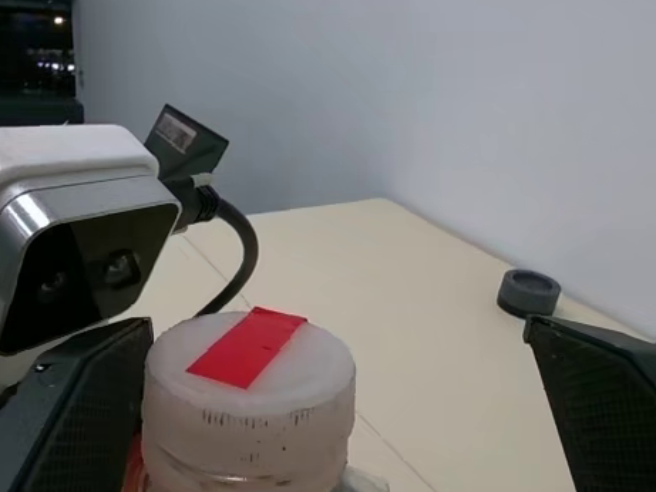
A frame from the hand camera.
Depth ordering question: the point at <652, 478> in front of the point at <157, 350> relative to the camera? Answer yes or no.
Yes.
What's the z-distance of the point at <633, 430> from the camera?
7.3 cm.
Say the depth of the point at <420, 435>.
43.8 cm.
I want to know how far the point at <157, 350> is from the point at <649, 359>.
8.0 cm.
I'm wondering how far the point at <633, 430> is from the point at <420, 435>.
38.7 cm.
